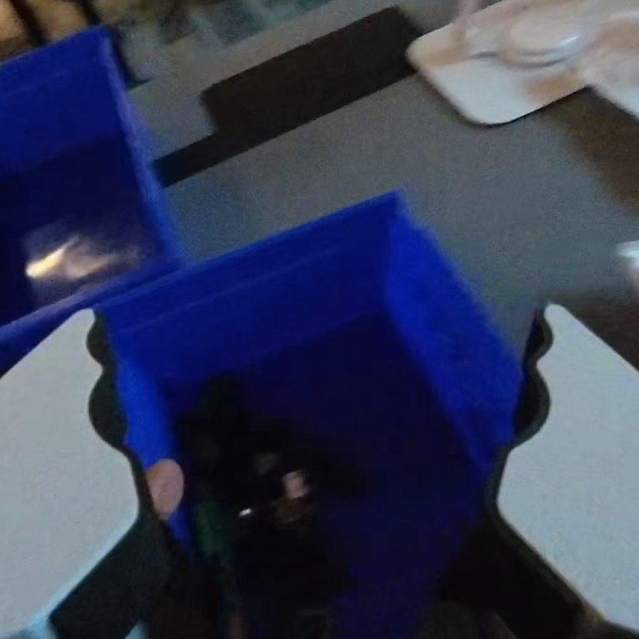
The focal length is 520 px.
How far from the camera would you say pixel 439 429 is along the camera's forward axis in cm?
34.2

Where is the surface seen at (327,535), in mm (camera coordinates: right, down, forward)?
(5, 133, 317)

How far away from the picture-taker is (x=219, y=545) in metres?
0.30

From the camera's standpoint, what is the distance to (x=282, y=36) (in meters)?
0.63

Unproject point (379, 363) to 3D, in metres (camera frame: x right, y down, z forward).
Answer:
(0.043, 0.032, 0.376)

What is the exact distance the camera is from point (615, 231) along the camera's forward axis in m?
0.40

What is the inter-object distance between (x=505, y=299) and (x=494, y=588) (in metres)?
0.34

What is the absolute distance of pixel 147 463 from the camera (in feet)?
1.01

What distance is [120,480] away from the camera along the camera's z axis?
0.08 meters

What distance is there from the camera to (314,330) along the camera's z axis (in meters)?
0.39

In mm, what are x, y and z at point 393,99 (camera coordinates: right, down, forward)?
(74, -220, 533)

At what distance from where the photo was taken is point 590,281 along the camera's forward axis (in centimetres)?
38.0

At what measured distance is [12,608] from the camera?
0.197 feet
